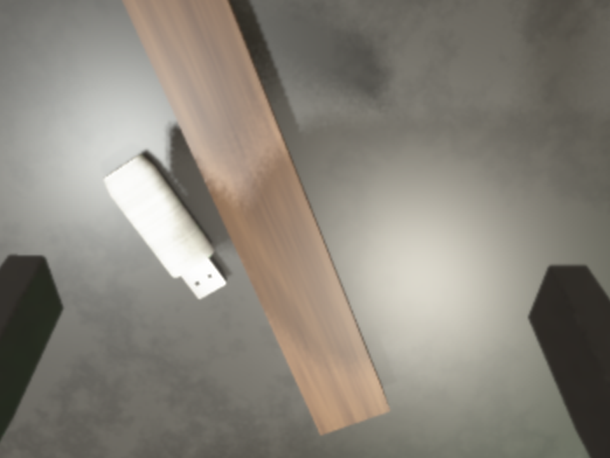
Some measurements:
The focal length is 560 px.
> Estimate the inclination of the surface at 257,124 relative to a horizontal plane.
0°
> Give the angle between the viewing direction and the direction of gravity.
19°
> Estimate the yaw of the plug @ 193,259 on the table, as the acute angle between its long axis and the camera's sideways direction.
59°
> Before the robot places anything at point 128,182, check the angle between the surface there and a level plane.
4°
